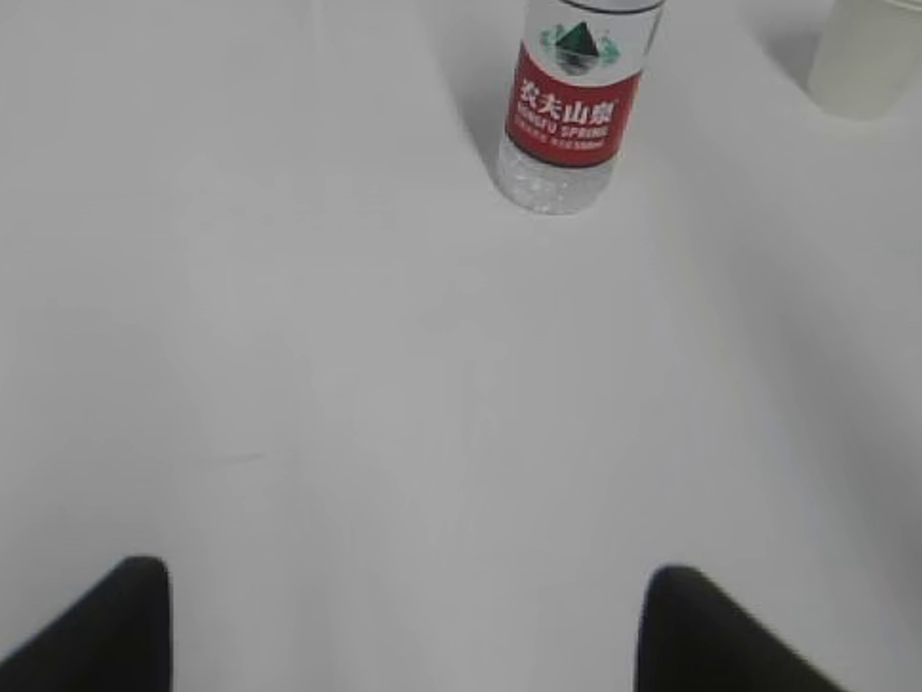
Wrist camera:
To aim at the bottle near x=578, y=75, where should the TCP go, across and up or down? right: 7.5 centimetres and up: 4.0 centimetres
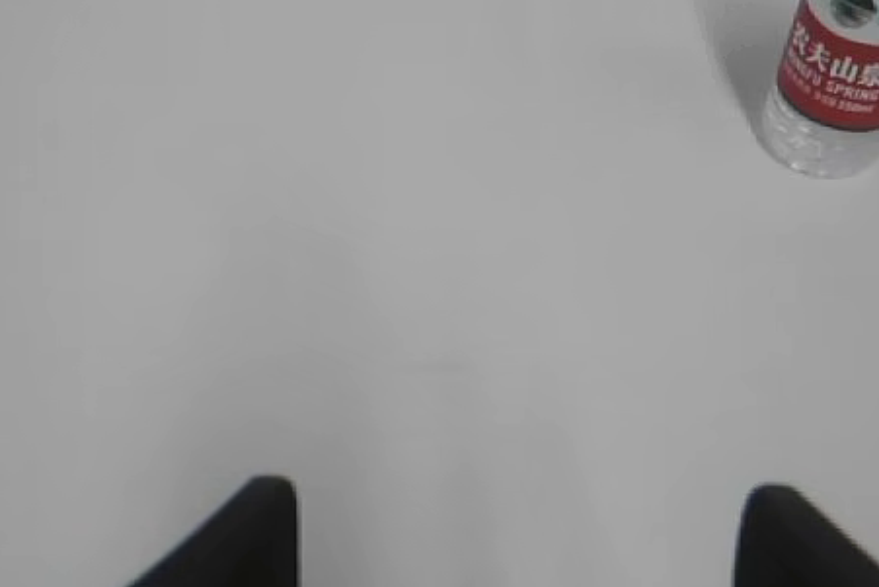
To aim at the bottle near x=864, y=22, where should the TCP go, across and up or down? right: 14.2 centimetres and up: 2.6 centimetres
